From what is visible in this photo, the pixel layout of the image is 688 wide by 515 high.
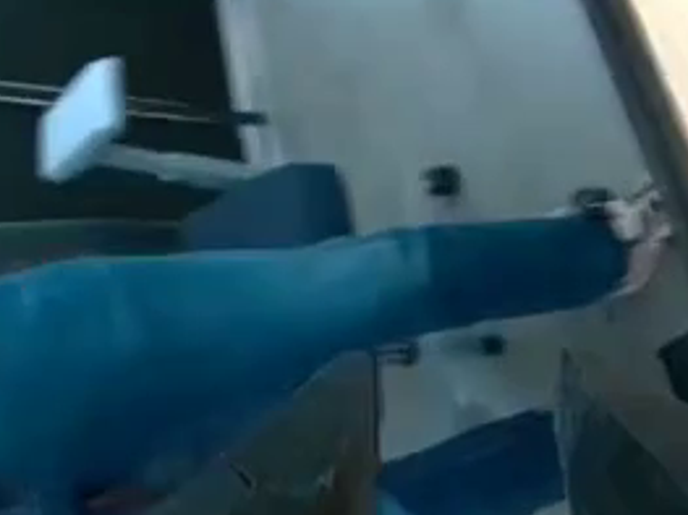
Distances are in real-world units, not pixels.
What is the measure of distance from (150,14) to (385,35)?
77.8cm

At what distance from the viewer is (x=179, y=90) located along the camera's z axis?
219.9 centimetres

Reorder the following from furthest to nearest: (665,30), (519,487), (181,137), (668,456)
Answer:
(181,137)
(519,487)
(665,30)
(668,456)

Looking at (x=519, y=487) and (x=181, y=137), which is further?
(x=181, y=137)

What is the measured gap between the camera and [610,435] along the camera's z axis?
3.31 inches

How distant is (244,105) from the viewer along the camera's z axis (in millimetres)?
2289

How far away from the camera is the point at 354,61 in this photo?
74.31 inches

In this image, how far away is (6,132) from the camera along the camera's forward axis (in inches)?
73.97

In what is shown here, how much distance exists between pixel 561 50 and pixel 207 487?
1375 millimetres

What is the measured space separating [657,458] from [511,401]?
1346 mm

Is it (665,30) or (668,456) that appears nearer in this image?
(668,456)

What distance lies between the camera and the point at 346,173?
191.5 centimetres

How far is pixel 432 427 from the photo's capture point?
5.045ft

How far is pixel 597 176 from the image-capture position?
1293 mm

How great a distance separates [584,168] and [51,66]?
1.319 meters

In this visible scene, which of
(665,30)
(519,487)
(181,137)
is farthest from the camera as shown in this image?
(181,137)

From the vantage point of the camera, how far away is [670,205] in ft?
0.939

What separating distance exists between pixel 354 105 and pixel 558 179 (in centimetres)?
65.4

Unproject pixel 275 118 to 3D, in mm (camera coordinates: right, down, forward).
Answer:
(-175, -364, 2216)

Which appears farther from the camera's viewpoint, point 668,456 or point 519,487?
point 519,487

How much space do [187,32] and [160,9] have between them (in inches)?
3.60

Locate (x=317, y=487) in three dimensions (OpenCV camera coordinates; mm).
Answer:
(-2, 19, 69)

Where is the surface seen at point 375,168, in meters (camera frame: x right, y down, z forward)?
(0.070, -0.192, 1.822)
